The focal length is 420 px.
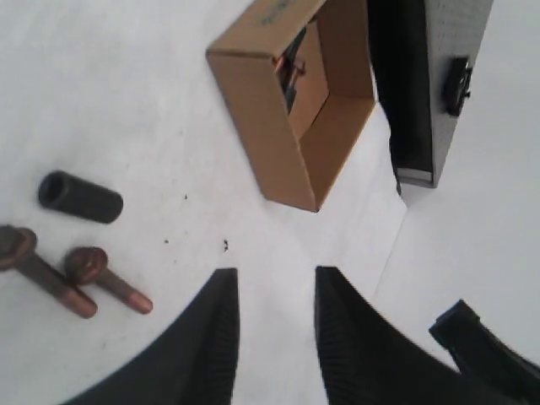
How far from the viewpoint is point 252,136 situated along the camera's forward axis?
0.969 ft

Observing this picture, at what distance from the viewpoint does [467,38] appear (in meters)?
0.81

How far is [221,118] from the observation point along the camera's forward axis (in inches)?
11.16

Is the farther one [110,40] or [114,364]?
[114,364]

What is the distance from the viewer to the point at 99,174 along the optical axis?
0.21 metres

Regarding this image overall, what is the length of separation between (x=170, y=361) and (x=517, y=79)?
1052mm

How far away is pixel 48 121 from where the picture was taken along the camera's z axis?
181mm

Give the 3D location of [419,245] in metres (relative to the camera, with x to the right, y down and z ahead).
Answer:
(0.296, 0.122, 0.830)

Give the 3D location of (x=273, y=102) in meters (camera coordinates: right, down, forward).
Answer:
(0.002, -0.051, 0.257)

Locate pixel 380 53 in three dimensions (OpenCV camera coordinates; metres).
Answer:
(0.152, -0.182, 0.582)

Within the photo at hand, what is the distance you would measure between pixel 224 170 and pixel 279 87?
0.266 ft

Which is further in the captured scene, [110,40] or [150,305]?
[150,305]

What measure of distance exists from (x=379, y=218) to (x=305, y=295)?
285 mm

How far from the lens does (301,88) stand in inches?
14.60

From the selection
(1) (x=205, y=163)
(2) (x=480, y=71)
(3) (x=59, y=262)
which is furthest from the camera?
(2) (x=480, y=71)

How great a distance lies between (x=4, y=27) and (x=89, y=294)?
0.13 m

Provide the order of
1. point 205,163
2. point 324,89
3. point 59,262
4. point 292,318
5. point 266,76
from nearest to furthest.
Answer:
point 59,262, point 266,76, point 205,163, point 324,89, point 292,318

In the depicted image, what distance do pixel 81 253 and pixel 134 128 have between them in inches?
2.70

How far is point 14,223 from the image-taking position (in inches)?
6.95

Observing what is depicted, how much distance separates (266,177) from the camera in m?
0.33

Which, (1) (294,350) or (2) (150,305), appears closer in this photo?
(2) (150,305)

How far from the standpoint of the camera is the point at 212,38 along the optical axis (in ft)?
0.85

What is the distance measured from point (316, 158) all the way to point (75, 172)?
0.22 m
